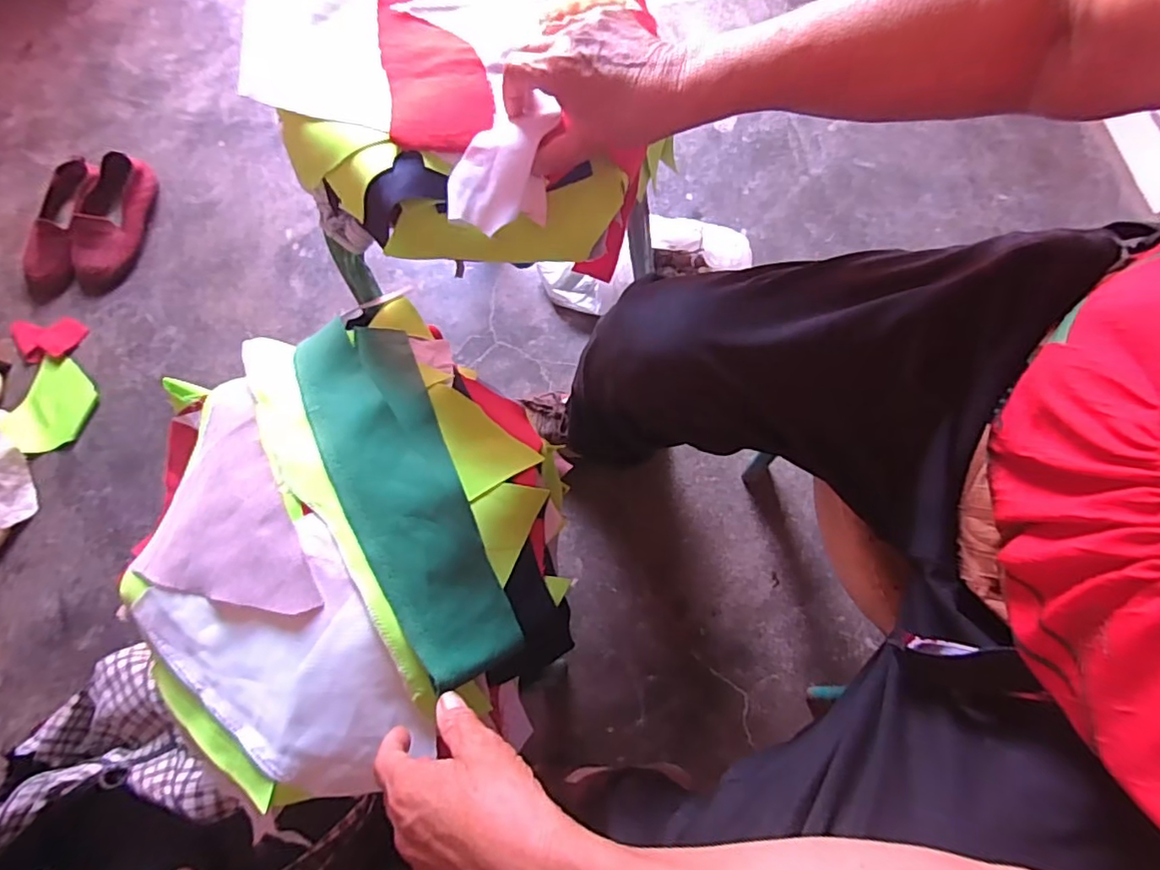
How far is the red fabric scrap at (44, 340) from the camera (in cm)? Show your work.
Edge pixels: (11, 337), (88, 332)
Physical size parallel to the image plane ≈ 11.3 cm
Size in pixels = √((88 - 11)² + (337 - 332)²) = 77 px
Focal length ≈ 590 px
Distance from the camera = focal length · physical size / size in pixels = 590 · 11.3 / 77 = 86.6 cm
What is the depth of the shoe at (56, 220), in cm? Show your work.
Edge pixels: (73, 158), (39, 302)
Physical size parallel to the image plane ≈ 22.1 cm
Size in pixels = √((73 - 39)² + (302 - 158)²) = 148 px
Distance from the camera = focal length · physical size / size in pixels = 590 · 22.1 / 148 = 88.1 cm
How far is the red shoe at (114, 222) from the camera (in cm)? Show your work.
Edge pixels: (138, 159), (84, 293)
Physical size parallel to the image plane ≈ 21.5 cm
Size in pixels = √((138 - 84)² + (293 - 159)²) = 144 px
Distance from the camera = focal length · physical size / size in pixels = 590 · 21.5 / 144 = 88.1 cm
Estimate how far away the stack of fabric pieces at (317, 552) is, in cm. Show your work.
Edge pixels: (361, 307), (361, 795)
Physical size parallel to the image plane ≈ 39.6 cm
Size in pixels = 795 - 307 = 488 px
Distance from the camera = focal length · physical size / size in pixels = 590 · 39.6 / 488 = 47.9 cm
